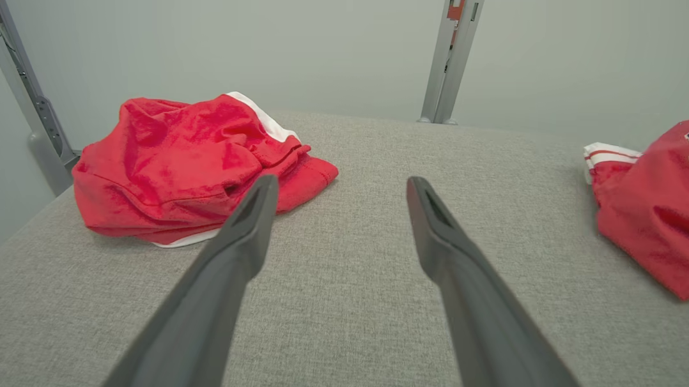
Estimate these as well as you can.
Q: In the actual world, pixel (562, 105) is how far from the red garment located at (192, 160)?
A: around 0.810 m
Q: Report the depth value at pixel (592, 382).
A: around 0.180 m
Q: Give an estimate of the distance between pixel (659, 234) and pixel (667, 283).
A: around 0.035 m
